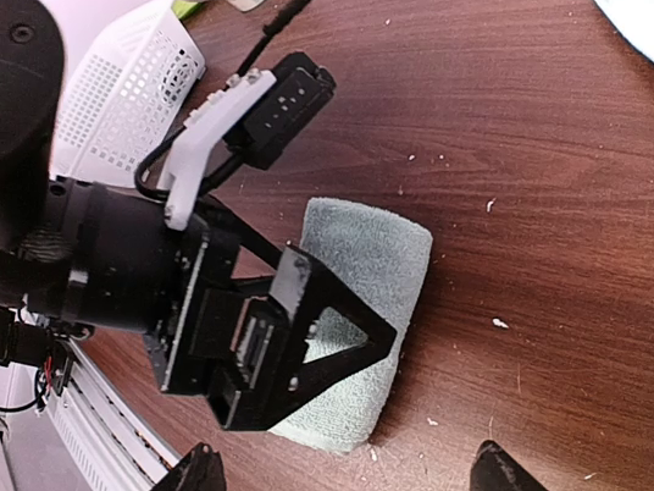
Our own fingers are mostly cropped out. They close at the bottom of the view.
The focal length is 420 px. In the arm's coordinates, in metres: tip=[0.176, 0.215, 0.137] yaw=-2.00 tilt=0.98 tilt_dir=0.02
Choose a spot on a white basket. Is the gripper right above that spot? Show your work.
White basket: at (129, 86)
Going straight down, the gripper lands at: (479, 436)
Gap right in the image ~ -0.291 m
Gap up in the image ~ 0.342 m
Image right, in the arm's axes = (cos(yaw), sin(yaw)) = (cos(-2.00), sin(-2.00)) = (-0.416, -0.909)
Image up, in the arm's axes = (-sin(yaw), cos(yaw)) = (0.909, -0.416)
Move = gap right * image right + gap up * image up = -0.291 * (-0.416, -0.909) + 0.342 * (0.909, -0.416) = (0.432, 0.122) m
Target = tip + move = (0.176, 0.215) + (0.432, 0.122) = (0.608, 0.337) m
Distance to move = sqrt(0.432**2 + 0.122**2) = 0.449 m
Lined up (within 0.02 m)? 0.449 >= 0.02, so no
